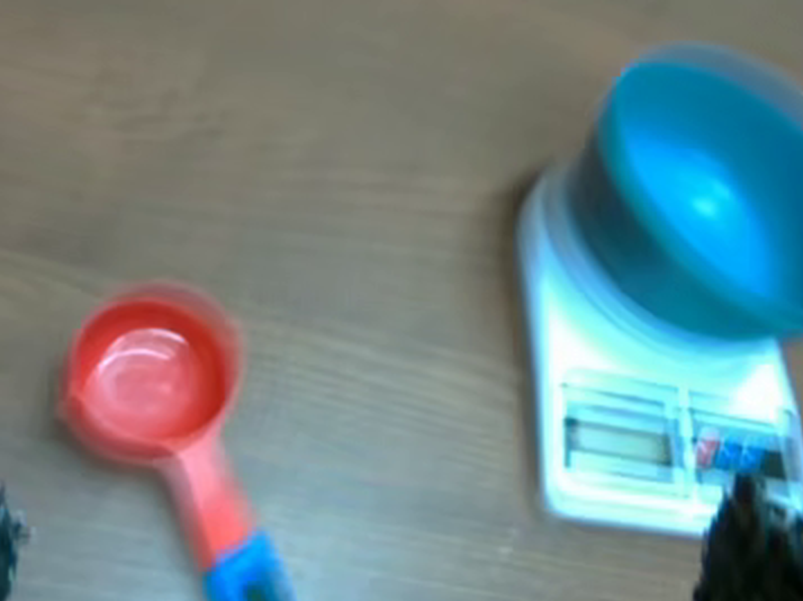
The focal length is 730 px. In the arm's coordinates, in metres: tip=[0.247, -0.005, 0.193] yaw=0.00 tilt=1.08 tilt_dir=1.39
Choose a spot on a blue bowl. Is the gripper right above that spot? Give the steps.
Blue bowl: at (732, 201)
Going straight down, the gripper lands: below the image
Error right in the image: about 0.285 m
Error up in the image: about 0.256 m
Image right, in the arm's axes = (cos(yaw), sin(yaw)) = (cos(0.00), sin(0.00)) = (1.000, 0.000)
Image up, in the arm's axes = (-sin(yaw), cos(yaw)) = (0.000, 1.000)
Move = error right * image right + error up * image up = 0.285 * (1.000, 0.000) + 0.256 * (0.000, 1.000) = (0.285, 0.256) m
Goal = tip + move = (0.247, -0.005) + (0.285, 0.256) = (0.532, 0.251) m
Length of the move = sqrt(0.285^2 + 0.256^2) = 0.383 m
Lined up (within 0.02 m)? 0.383 >= 0.02, so no
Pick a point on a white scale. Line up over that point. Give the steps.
White scale: at (666, 401)
Going straight down, the gripper lands: below the image
Error right in the image: about 0.226 m
Error up in the image: about 0.128 m
Image right, in the arm's axes = (cos(yaw), sin(yaw)) = (cos(0.00), sin(0.00)) = (1.000, 0.000)
Image up, in the arm's axes = (-sin(yaw), cos(yaw)) = (0.000, 1.000)
Move = error right * image right + error up * image up = 0.226 * (1.000, 0.000) + 0.128 * (0.000, 1.000) = (0.226, 0.128) m
Goal = tip + move = (0.247, -0.005) + (0.226, 0.128) = (0.473, 0.123) m
Length of the move = sqrt(0.226^2 + 0.128^2) = 0.260 m
Lined up to begin with (within 0.02 m)? 0.260 >= 0.02, so no
